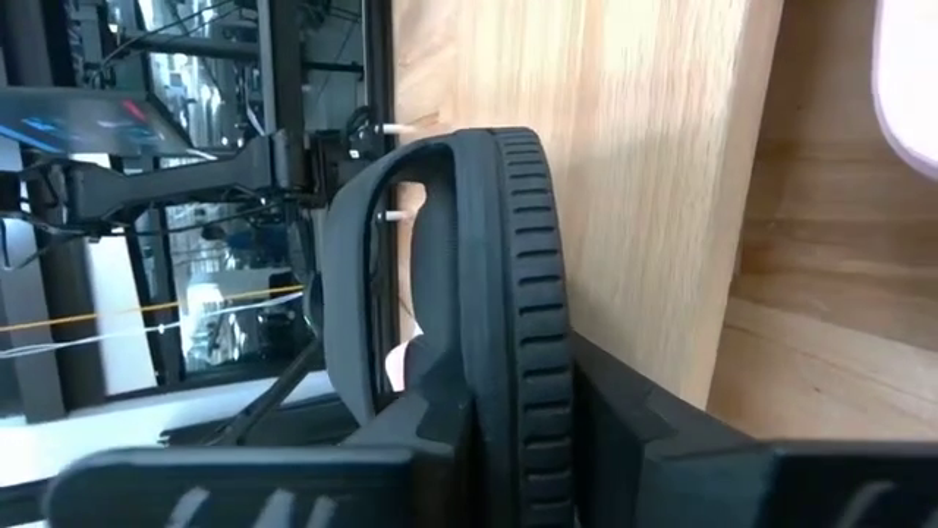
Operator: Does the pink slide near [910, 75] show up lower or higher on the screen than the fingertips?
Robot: In the picture, the pink slide near [910, 75] appears higher than the fingertips.
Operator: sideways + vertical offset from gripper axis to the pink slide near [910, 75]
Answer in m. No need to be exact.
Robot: Go 0.08 meters right and 0.06 meters up.
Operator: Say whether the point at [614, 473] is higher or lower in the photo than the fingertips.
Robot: In the photo, the point at [614, 473] appears lower than the fingertips.
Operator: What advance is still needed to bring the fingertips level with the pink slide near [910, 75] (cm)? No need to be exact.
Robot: Looks like 1 centimeter.
